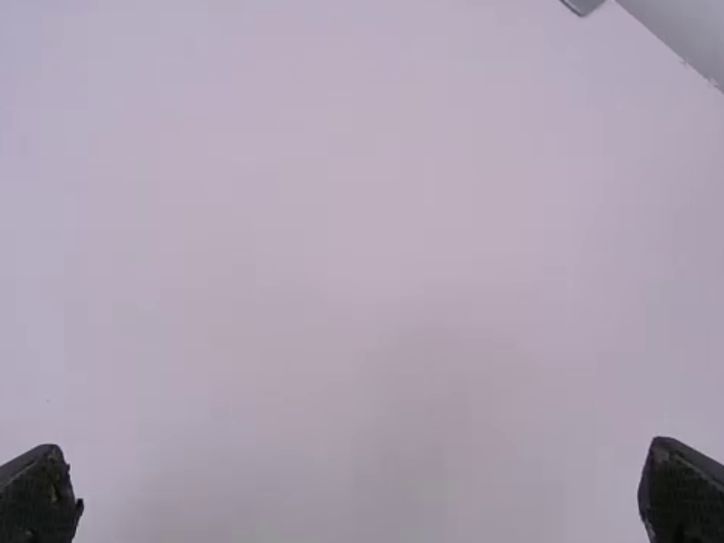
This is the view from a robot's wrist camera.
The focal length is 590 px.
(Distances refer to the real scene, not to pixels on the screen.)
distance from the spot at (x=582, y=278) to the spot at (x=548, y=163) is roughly 57 mm
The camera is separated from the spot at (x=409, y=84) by 268 mm.
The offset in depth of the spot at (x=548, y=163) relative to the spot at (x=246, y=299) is 57 mm.
